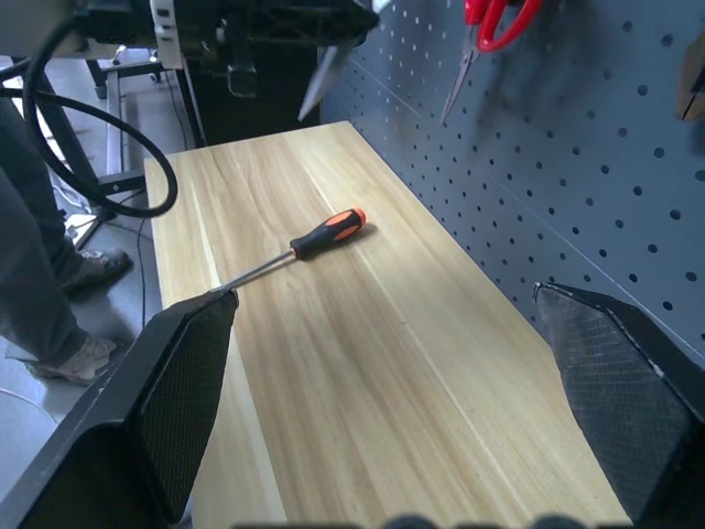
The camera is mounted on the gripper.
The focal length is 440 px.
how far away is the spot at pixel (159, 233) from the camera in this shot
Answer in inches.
18.0

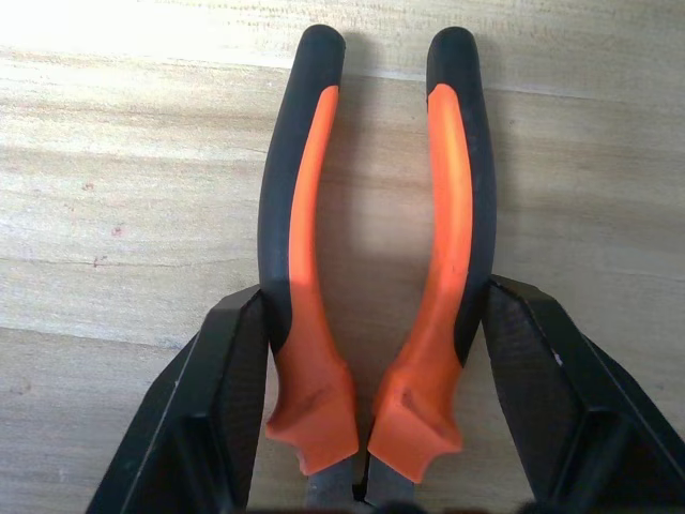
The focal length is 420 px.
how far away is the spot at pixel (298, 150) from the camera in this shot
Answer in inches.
3.7

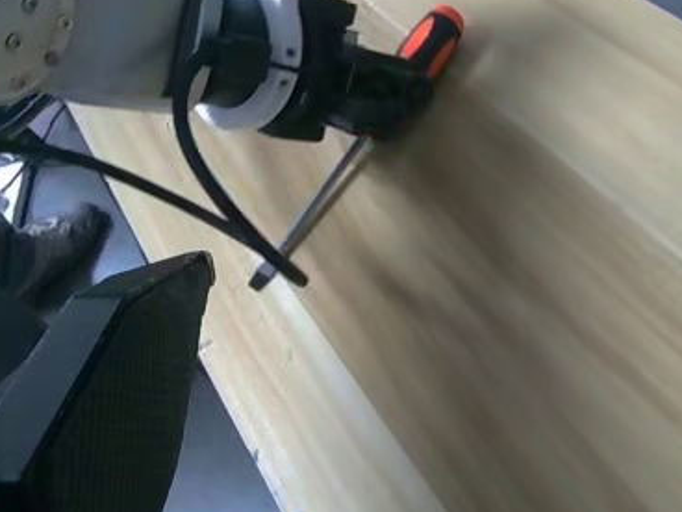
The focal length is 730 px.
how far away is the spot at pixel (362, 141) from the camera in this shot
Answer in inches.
14.9

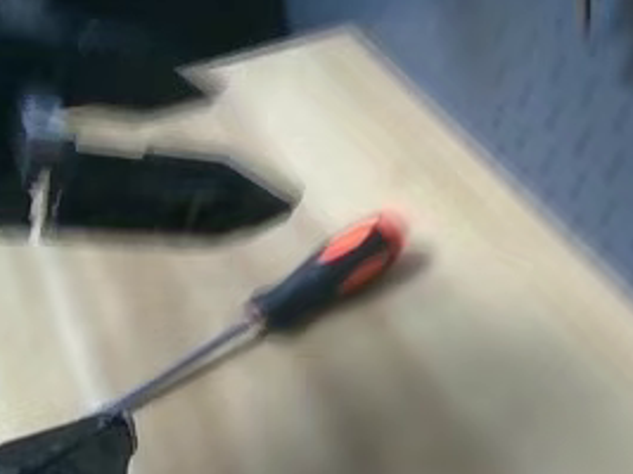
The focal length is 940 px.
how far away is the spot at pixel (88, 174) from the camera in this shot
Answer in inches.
10.3

